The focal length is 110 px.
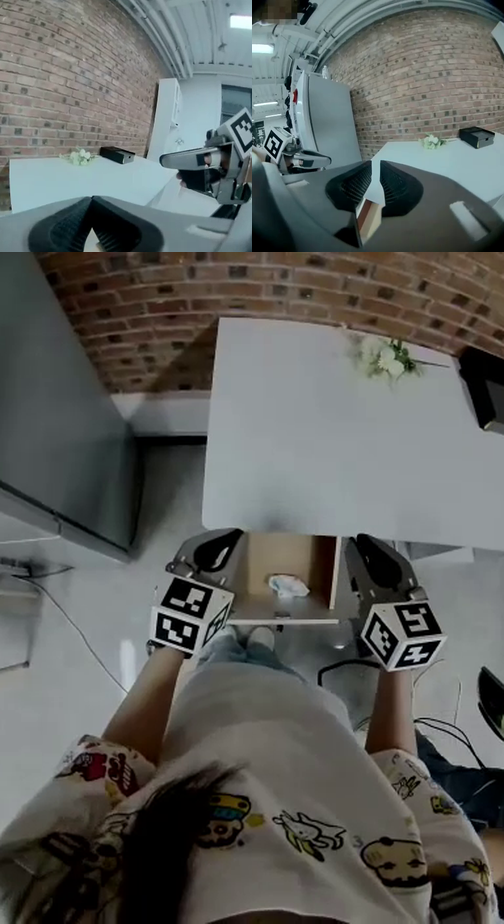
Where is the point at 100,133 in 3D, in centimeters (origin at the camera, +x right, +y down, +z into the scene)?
(-22.7, 6.6, 96.5)

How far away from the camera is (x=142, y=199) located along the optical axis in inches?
16.55

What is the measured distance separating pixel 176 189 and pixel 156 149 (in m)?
0.754

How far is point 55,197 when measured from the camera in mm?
273

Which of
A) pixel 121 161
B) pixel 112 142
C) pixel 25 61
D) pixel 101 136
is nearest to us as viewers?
pixel 25 61

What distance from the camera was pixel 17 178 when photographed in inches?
10.84

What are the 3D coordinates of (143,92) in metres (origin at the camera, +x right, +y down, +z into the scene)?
(0.238, -0.445, 1.535)

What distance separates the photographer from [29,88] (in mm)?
469

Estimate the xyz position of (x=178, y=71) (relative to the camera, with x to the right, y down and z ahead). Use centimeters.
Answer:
(125.2, -124.6, 251.0)

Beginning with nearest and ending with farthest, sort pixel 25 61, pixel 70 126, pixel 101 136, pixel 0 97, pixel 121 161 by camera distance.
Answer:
pixel 0 97
pixel 25 61
pixel 70 126
pixel 121 161
pixel 101 136

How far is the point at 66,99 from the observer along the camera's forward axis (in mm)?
672

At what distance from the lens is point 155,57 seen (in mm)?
1836

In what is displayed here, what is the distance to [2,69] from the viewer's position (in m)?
0.328

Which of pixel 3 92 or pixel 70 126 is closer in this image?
pixel 3 92

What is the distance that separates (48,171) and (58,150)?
9.87 inches

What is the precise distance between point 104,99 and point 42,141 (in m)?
0.620

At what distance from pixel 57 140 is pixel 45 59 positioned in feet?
1.753

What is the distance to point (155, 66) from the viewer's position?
184.0cm

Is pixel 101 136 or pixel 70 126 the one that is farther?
pixel 101 136

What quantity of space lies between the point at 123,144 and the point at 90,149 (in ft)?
1.596

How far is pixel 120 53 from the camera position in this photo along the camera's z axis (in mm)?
1090

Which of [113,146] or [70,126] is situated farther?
[113,146]

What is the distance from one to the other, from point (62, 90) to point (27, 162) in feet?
1.672
